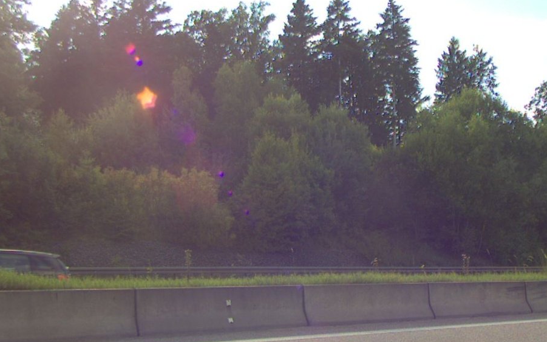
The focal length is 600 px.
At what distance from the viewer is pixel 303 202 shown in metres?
39.8

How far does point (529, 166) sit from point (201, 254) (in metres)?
30.9

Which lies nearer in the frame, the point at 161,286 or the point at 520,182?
the point at 161,286

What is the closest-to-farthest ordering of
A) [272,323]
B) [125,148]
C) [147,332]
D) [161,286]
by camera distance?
1. [147,332]
2. [161,286]
3. [272,323]
4. [125,148]

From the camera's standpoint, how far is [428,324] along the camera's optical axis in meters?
11.6

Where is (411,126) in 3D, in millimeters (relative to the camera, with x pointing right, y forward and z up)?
(11375, 49967, 3478)

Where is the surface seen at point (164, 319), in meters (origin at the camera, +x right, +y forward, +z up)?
(-1.93, 10.40, -2.53)

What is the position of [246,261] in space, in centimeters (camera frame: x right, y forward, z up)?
(-171, 3692, -540)

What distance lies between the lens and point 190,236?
36.5 metres

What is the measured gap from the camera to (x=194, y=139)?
5523 cm

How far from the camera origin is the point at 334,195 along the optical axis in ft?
144

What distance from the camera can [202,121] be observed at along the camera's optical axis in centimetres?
5727

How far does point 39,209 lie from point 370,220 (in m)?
24.5

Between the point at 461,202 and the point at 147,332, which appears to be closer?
the point at 147,332

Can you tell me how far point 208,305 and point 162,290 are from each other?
3.13 ft

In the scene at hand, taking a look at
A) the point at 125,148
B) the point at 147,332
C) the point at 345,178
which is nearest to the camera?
the point at 147,332

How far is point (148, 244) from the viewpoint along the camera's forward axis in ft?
115

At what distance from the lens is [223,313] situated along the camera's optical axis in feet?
36.0

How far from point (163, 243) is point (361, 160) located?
16.9 m

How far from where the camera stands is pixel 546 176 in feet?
161

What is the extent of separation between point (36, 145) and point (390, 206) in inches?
984

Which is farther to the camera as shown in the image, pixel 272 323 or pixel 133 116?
pixel 133 116

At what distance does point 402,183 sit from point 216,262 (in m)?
16.0
